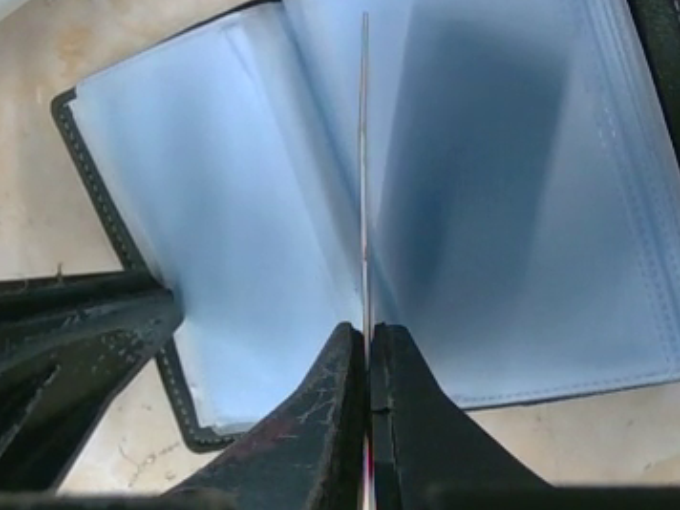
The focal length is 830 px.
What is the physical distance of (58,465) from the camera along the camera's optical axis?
199 millimetres

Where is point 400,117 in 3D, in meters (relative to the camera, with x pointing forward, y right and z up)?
(0.169, 0.013, 0.028)

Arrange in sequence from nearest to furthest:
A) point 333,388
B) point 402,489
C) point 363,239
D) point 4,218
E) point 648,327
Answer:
point 402,489
point 333,388
point 648,327
point 363,239
point 4,218

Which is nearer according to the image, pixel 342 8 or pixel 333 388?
pixel 333 388

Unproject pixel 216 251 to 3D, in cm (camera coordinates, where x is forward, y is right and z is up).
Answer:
(20.3, -2.9, 0.1)

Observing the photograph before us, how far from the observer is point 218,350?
21.4cm

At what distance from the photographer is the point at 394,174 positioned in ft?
0.568

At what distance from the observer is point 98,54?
8.60 inches

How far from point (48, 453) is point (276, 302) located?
0.201ft

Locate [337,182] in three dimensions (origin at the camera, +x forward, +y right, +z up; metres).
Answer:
(0.182, 0.000, 0.016)

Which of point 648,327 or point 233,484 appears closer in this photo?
point 233,484

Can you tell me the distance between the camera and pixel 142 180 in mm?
207

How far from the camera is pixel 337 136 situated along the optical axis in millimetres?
179

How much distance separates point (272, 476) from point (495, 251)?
0.315 feet

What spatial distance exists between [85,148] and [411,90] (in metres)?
0.097

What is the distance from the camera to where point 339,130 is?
0.178m

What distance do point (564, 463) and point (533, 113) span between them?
81 millimetres

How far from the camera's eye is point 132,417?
0.812 feet

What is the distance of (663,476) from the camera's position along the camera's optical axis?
17.4 centimetres

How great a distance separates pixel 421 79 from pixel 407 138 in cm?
1.3

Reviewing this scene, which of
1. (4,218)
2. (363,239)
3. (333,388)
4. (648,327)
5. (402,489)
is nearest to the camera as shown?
(402,489)

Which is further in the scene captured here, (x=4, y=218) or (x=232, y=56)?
(x=4, y=218)

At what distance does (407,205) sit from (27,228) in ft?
0.424
